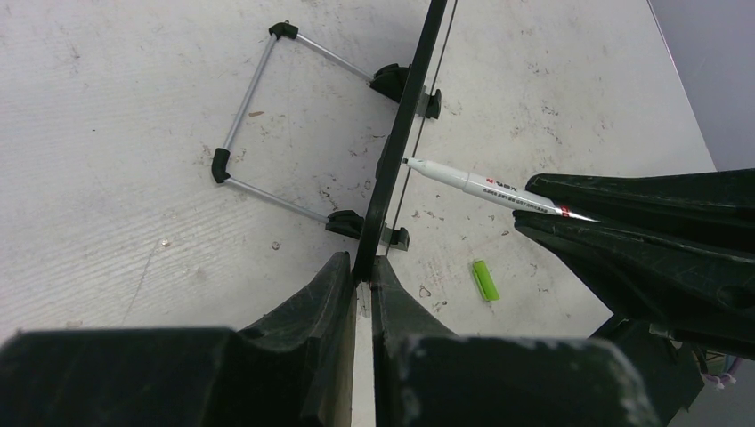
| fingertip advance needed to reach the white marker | 0.043 metres |
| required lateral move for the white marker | right |
